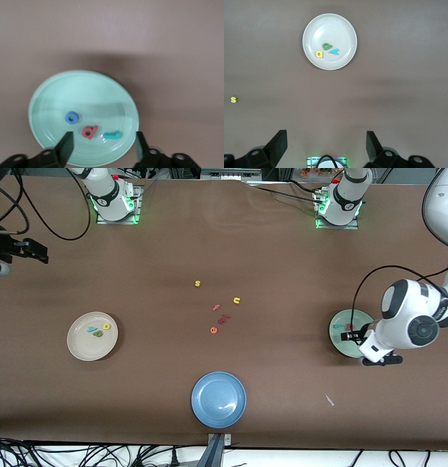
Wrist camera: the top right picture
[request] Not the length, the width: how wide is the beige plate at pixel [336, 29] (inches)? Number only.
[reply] 7.8
